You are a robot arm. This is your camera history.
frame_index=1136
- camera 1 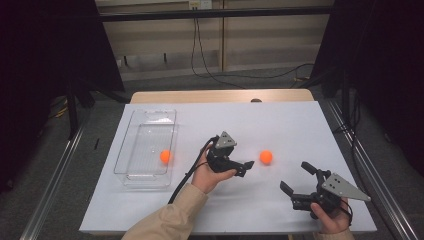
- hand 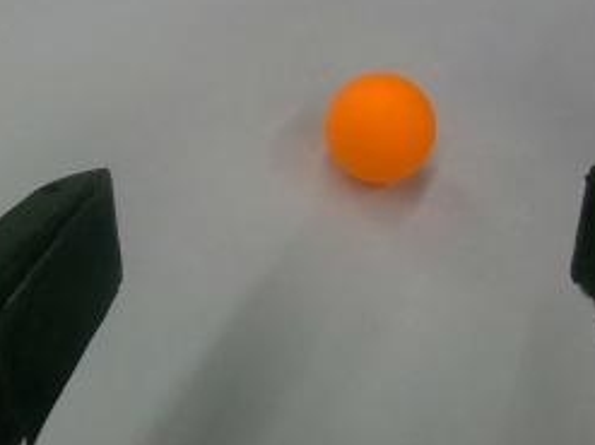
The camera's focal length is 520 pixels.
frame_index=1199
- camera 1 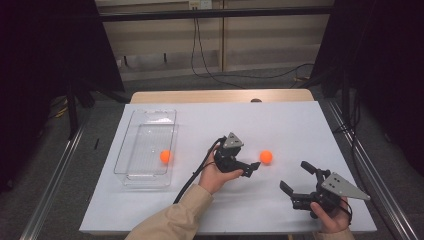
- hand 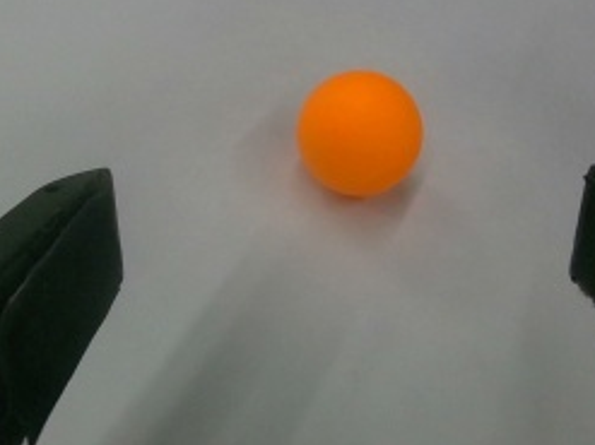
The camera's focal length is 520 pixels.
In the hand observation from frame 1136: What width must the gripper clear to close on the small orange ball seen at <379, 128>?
Approx. 38 millimetres
